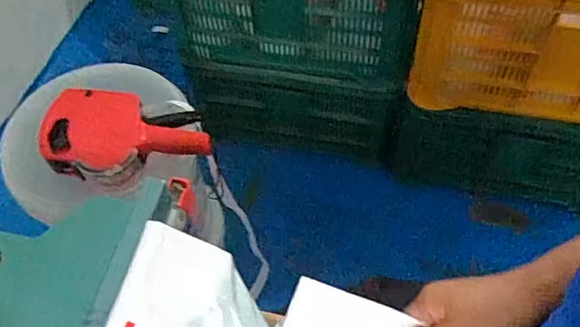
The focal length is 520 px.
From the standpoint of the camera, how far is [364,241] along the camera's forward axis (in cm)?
129.3

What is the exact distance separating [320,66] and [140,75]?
0.412 m

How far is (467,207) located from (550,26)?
1.775 ft

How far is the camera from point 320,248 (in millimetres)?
1287

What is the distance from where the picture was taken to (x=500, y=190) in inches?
48.40

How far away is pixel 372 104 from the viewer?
1127 mm

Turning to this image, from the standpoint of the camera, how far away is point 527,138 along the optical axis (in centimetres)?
107.3

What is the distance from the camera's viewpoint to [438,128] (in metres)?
1.131

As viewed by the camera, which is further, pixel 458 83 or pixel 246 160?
pixel 246 160

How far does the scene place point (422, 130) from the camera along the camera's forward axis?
1153 millimetres

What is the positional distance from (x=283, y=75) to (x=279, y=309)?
0.533 metres

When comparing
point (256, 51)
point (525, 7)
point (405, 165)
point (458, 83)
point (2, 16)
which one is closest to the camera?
point (525, 7)

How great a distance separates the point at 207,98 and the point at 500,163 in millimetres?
685

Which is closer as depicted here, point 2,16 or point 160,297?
point 160,297

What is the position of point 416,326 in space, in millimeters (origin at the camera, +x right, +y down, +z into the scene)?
(101, 131, 418)

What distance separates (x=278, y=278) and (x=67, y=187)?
0.682m

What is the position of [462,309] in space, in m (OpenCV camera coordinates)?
(0.134, 0.113, 0.403)

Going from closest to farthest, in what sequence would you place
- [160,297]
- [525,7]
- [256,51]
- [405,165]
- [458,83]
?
[160,297] < [525,7] < [458,83] < [256,51] < [405,165]

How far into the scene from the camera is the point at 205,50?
1.104m

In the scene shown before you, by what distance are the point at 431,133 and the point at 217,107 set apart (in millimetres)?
500

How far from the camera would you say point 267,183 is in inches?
50.55

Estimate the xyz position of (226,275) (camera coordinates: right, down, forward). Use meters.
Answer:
(-0.049, 0.087, 0.402)

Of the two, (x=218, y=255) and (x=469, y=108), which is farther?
(x=469, y=108)
